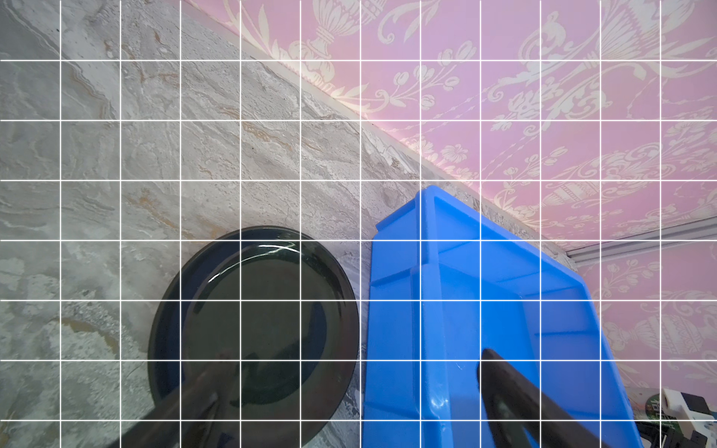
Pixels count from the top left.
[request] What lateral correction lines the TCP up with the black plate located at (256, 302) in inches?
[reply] 3.0 to the left
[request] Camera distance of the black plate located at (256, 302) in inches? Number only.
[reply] 7.8
